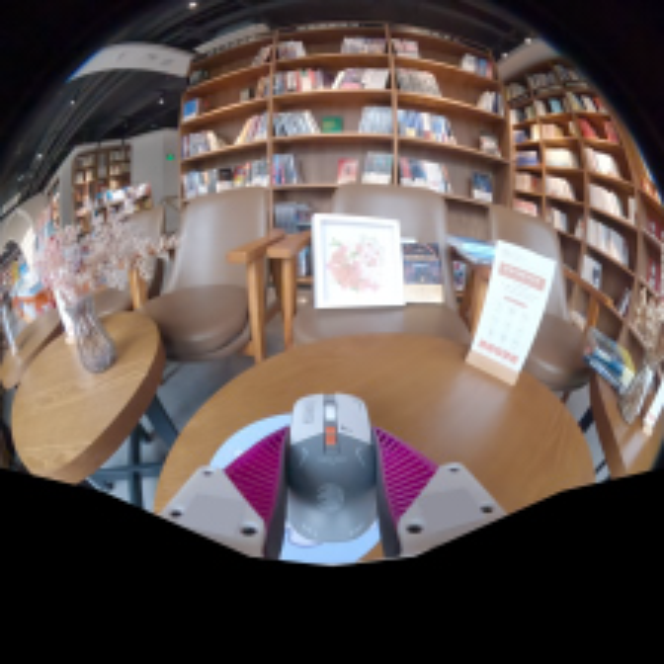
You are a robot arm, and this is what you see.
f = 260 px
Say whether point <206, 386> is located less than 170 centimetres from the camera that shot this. yep
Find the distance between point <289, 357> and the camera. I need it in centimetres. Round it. about 42 centimetres
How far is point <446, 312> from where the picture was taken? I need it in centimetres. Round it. about 78 centimetres
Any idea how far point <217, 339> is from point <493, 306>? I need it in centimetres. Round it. about 68 centimetres
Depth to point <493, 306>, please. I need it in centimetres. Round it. about 36 centimetres
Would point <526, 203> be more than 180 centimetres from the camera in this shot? yep
